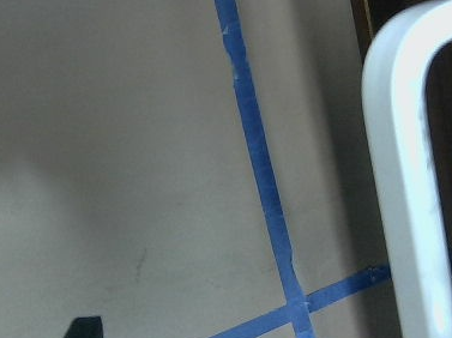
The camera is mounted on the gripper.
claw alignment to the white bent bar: Right 34 mm and up 80 mm
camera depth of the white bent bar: 145 mm
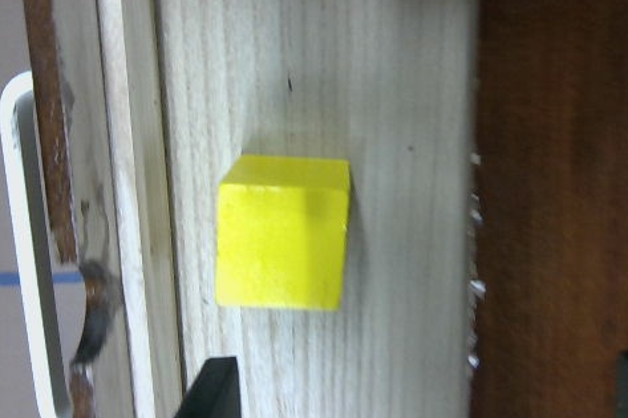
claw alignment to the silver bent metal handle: Left 153 mm and up 33 mm
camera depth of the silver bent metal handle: 245 mm
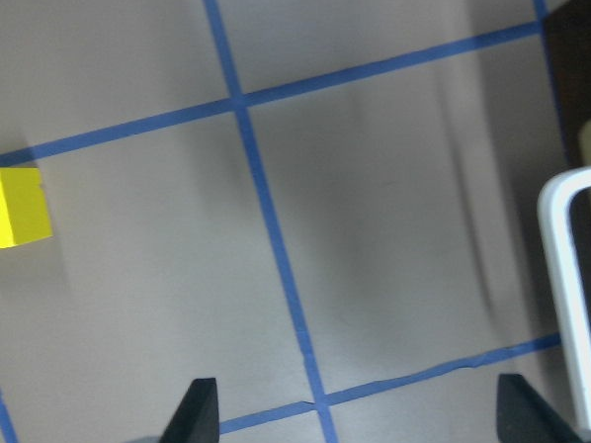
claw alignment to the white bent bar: Right 102 mm and up 68 mm
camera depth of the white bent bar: 212 mm
